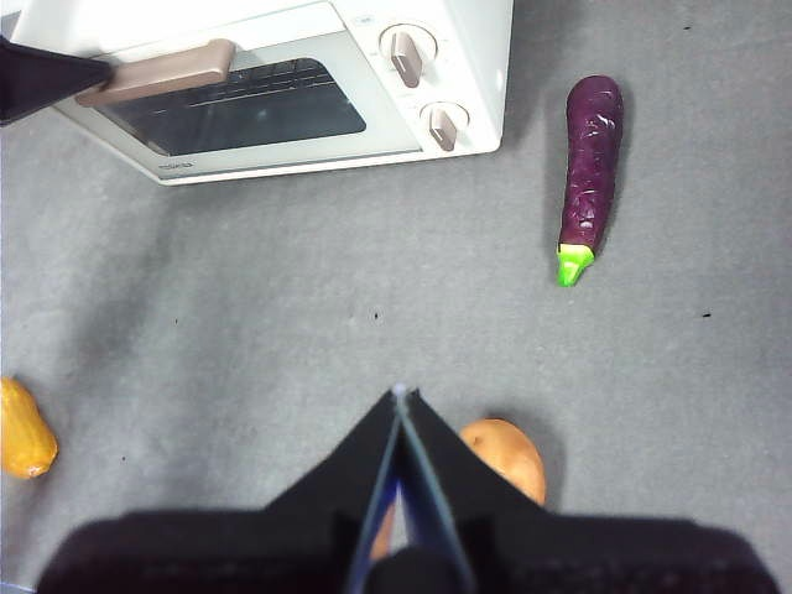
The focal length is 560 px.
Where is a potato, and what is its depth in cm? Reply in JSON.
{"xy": [507, 457], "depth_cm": 35.3}
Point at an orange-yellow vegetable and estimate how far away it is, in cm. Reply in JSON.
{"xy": [22, 431], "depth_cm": 53.6}
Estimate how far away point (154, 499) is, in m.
0.497
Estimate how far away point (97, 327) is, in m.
0.592
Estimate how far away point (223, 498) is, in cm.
47.3
